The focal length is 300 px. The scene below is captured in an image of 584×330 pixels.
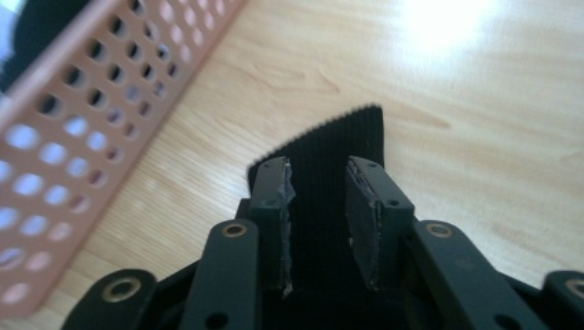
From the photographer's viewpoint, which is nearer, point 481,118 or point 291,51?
point 481,118

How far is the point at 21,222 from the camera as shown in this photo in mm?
125

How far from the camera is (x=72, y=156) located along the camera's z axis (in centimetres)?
13.6

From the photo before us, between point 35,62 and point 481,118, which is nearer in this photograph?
point 481,118

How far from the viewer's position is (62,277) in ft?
0.521

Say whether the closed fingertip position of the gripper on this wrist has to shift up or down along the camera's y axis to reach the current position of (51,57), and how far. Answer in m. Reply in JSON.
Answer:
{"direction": "up", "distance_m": 0.047}

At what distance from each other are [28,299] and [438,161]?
22.6 cm

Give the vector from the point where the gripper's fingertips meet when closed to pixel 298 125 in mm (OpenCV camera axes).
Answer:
(-5, -31, 77)

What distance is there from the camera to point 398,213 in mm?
73

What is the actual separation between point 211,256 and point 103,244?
139mm

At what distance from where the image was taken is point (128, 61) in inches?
5.76

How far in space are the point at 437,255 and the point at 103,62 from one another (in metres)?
0.149

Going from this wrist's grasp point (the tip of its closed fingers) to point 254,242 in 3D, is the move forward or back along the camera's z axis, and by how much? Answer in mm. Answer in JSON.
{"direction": "back", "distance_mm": 47}

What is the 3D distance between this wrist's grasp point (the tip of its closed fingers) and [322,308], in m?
0.051

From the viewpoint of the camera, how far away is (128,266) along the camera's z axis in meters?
0.160

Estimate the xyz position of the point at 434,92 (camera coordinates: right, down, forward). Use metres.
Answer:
(0.094, -0.047, 0.195)

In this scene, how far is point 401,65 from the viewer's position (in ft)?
0.672

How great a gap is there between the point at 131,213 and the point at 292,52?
0.148m

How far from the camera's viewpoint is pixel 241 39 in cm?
22.0

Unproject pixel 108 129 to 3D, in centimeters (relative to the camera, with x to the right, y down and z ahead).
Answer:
(-9.3, -1.8, 15.1)

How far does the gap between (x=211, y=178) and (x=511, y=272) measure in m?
0.169

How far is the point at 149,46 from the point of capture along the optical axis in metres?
0.155

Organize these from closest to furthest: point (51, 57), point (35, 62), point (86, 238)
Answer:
1. point (51, 57)
2. point (86, 238)
3. point (35, 62)

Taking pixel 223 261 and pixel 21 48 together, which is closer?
pixel 223 261

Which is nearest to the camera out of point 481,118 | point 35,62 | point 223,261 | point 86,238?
point 223,261

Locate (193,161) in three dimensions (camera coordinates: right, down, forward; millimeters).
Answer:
(-60, -2, 183)

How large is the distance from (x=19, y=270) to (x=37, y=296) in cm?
2.4
